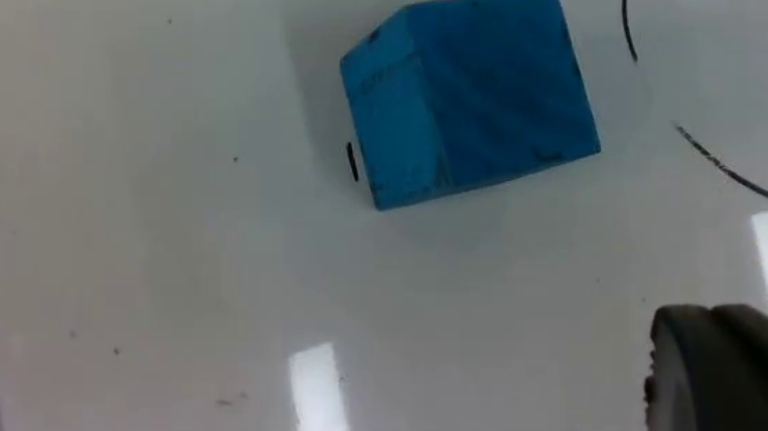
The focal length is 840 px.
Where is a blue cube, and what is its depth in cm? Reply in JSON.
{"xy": [470, 96], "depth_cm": 22.3}
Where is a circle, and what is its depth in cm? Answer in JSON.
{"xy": [702, 37], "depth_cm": 33.0}
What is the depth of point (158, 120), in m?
0.242
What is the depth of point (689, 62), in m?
0.325
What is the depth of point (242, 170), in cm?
24.8
